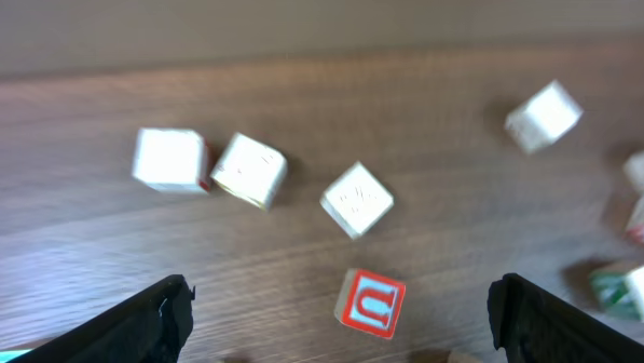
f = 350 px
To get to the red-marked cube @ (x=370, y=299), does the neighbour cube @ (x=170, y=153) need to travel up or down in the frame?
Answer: down
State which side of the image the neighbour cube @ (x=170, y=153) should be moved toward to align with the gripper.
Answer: right
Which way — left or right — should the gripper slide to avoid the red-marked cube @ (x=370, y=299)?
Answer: left
